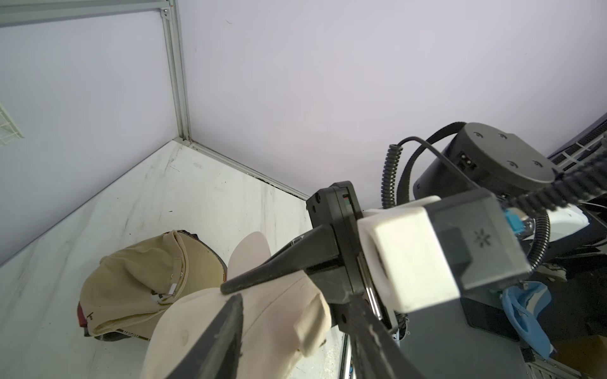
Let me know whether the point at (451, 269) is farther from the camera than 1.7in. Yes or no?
Yes
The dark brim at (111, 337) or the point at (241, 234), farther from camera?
The point at (241, 234)
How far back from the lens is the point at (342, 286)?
Roughly 5.4in
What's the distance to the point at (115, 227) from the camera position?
Roughly 20.5in
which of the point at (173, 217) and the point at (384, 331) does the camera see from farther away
The point at (173, 217)
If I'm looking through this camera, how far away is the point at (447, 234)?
Roughly 3.0in
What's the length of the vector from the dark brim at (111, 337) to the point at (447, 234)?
Roughly 19.0in
